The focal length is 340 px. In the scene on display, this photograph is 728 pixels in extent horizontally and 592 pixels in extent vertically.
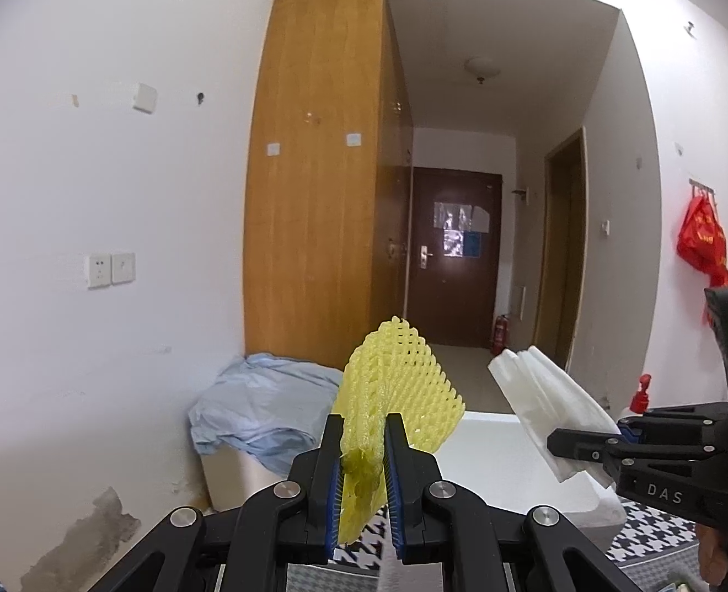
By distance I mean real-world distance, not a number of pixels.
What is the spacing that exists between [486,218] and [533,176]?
0.83 meters

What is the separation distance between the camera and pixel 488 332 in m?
3.78

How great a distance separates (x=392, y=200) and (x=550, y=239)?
142.8cm

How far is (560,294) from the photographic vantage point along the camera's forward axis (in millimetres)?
2531

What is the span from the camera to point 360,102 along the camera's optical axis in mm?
1304

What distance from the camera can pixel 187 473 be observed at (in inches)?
41.40

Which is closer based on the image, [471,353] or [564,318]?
[564,318]

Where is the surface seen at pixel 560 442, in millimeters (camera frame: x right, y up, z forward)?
(125, -89, 174)

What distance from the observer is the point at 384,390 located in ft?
0.41

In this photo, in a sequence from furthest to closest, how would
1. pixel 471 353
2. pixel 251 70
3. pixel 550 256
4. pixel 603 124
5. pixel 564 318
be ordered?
pixel 471 353 > pixel 550 256 > pixel 564 318 > pixel 603 124 > pixel 251 70

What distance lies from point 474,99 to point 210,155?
259.2cm

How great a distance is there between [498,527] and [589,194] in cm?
230.7

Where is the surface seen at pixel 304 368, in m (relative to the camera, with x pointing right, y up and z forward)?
(-0.253, -0.308, 1.409)

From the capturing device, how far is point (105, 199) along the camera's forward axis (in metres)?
0.70

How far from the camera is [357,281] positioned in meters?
1.41

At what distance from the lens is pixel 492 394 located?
2526mm

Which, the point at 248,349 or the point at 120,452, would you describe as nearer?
the point at 120,452

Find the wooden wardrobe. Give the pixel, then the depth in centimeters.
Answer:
(316, 173), 137.8 centimeters

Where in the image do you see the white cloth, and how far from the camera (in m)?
[548,394], 0.194 m

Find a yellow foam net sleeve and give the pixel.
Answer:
(396, 388)
